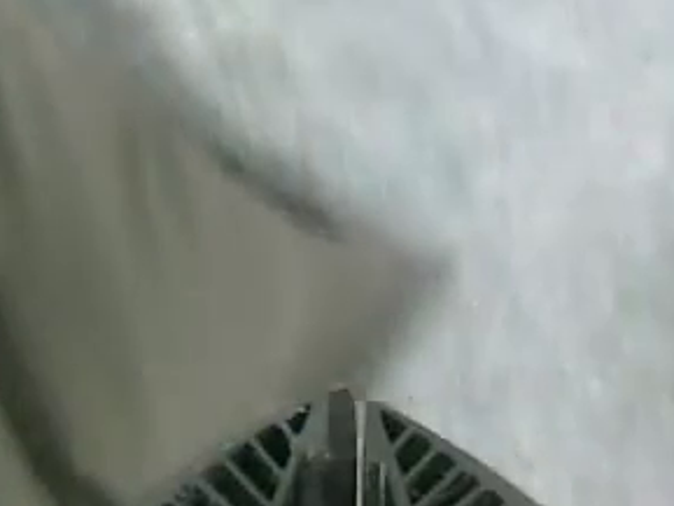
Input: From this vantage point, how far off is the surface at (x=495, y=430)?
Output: 11.1 inches.
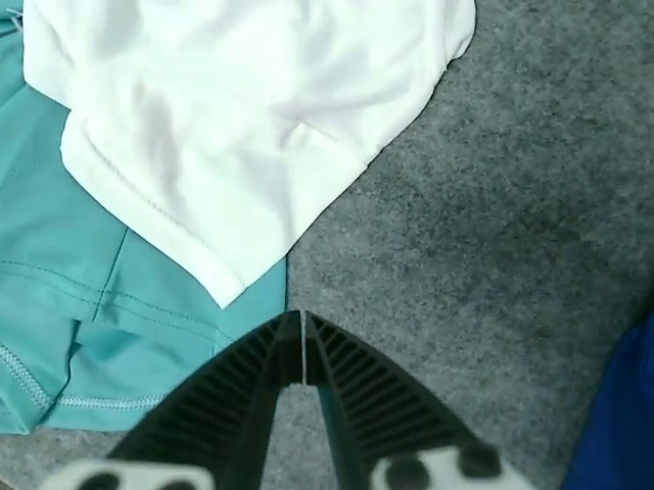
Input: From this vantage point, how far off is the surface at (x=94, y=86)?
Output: 7.3 inches.
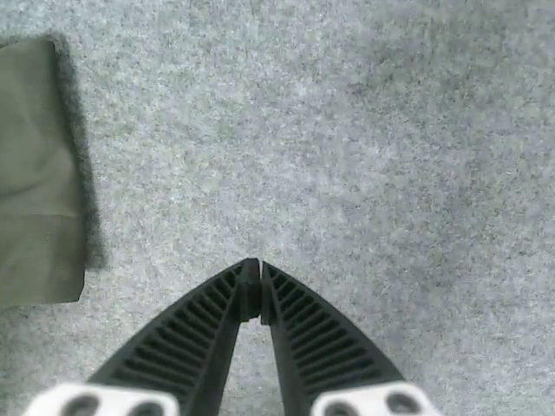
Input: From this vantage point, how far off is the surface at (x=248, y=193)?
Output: 9.6 inches.
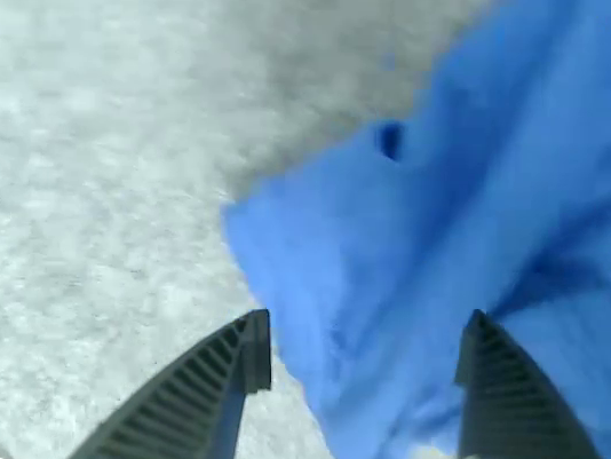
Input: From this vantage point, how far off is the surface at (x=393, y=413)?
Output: 7.6 inches.
